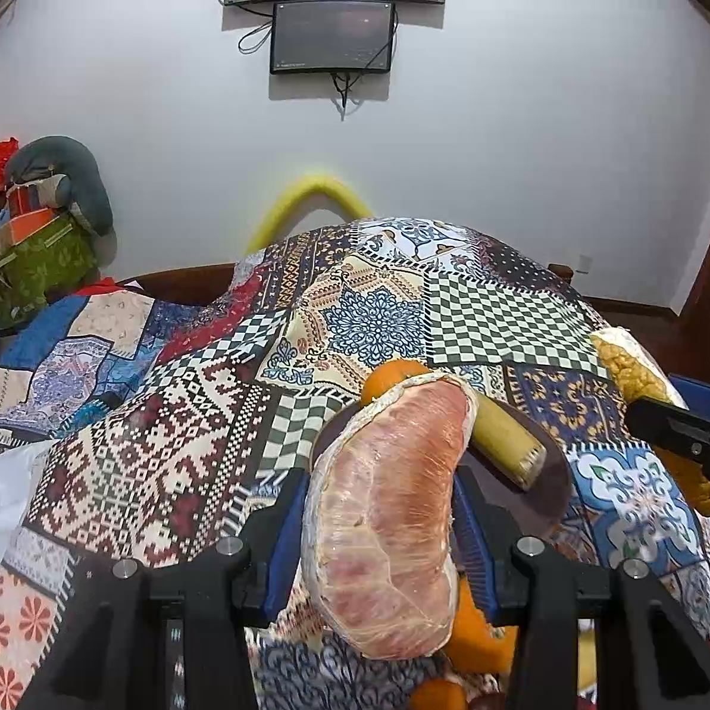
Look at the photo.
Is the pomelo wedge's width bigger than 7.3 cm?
No
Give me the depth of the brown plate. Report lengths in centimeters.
23.3
